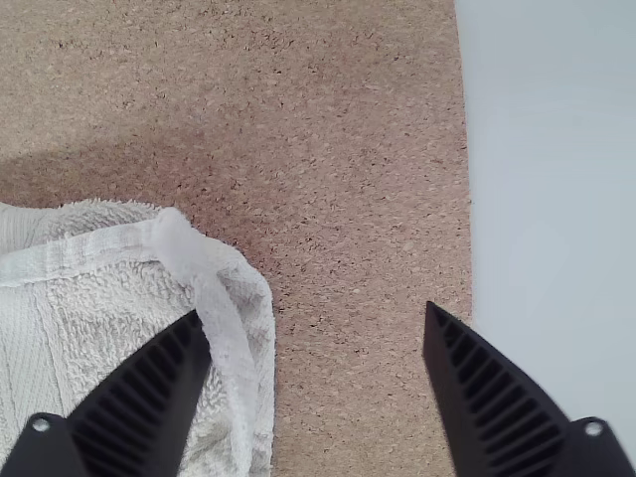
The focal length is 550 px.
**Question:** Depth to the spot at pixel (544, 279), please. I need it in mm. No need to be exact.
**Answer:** 166 millimetres

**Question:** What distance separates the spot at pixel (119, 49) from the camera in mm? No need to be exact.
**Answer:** 156 millimetres

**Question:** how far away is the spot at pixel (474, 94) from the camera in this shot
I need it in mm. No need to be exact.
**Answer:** 164 millimetres

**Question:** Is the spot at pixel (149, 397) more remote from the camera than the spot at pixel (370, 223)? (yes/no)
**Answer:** No

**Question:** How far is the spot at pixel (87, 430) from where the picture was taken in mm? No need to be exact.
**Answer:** 85 millimetres

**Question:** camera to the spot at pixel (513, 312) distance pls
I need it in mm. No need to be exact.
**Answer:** 166 millimetres

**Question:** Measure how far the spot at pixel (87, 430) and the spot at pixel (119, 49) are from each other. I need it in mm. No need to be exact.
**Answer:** 124 millimetres

